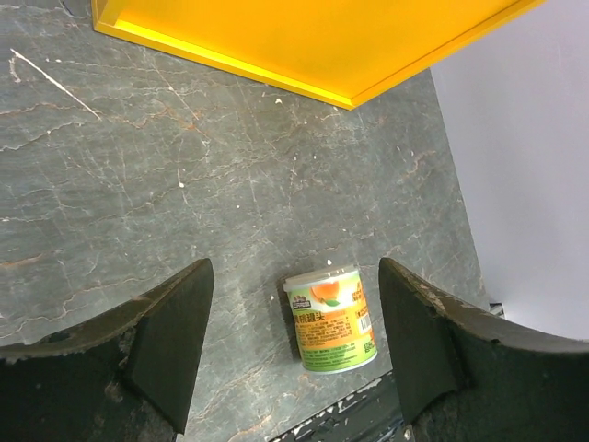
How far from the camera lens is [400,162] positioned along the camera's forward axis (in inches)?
24.07

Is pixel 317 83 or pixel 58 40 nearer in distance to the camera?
pixel 58 40

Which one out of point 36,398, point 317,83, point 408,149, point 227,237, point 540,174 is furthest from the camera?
point 540,174

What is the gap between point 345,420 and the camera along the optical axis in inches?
15.25

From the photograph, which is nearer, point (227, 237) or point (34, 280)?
point (34, 280)

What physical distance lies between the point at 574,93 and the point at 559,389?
0.81m

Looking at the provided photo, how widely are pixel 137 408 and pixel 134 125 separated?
0.27m

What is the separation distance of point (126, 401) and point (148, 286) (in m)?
0.22

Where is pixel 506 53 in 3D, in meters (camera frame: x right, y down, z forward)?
(0.428, -0.345, 0.736)

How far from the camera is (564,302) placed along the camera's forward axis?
2.259 ft

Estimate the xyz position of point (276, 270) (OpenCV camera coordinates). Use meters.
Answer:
(-0.024, 0.051, 0.371)

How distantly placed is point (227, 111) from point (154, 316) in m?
0.32

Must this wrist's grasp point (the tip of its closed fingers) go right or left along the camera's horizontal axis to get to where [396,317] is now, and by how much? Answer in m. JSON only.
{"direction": "right", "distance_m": 0.035}

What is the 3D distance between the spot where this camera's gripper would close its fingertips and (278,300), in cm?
22.5

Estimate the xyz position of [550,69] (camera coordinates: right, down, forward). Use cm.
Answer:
(48.3, -29.1, 68.4)

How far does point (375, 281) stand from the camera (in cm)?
48.3

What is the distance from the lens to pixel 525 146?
71.8cm

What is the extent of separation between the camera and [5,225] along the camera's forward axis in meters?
0.23

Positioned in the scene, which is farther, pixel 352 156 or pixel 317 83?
pixel 352 156

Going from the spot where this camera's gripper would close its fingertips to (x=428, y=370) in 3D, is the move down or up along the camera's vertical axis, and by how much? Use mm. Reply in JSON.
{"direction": "down", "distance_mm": 19}

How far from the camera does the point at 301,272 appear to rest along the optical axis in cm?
39.5

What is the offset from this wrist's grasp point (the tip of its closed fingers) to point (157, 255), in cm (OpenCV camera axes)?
(-11.3, 0.9, 14.1)

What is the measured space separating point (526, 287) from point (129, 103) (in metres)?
0.78

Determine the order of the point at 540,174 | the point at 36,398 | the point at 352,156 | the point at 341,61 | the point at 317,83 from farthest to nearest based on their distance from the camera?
the point at 540,174, the point at 352,156, the point at 317,83, the point at 341,61, the point at 36,398

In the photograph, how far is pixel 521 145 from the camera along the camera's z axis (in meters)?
0.72

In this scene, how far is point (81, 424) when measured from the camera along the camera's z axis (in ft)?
0.21

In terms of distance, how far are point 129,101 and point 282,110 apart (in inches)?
7.26
